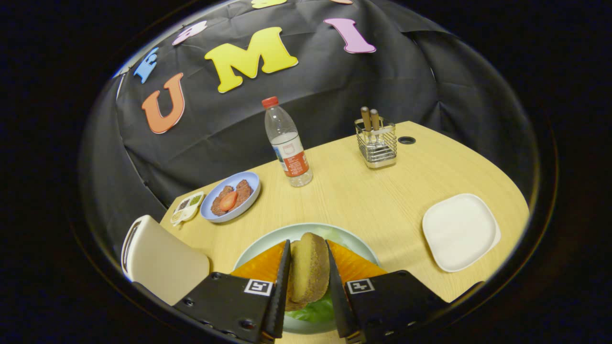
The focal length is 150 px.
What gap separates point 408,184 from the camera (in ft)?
0.89

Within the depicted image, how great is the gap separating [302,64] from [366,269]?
0.73 meters

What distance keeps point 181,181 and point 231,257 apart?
0.69 m

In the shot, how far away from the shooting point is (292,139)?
307 millimetres

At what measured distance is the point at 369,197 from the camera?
0.28 metres

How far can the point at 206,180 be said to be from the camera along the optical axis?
2.163 feet

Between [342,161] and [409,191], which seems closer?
[409,191]

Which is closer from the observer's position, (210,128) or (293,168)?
(293,168)

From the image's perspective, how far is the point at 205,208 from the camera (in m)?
0.36

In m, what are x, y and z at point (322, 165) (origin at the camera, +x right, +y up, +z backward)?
(0.037, 0.032, -0.452)

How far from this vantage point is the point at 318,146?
597mm

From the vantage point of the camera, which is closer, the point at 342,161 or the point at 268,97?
the point at 342,161

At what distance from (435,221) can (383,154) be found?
0.717 feet

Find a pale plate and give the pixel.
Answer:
(268, 243)

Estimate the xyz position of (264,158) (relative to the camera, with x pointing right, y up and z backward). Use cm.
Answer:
(-21.1, 8.4, -67.7)

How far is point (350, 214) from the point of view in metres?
0.25

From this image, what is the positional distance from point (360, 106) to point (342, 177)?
18.42 inches

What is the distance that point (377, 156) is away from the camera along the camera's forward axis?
33.8 centimetres
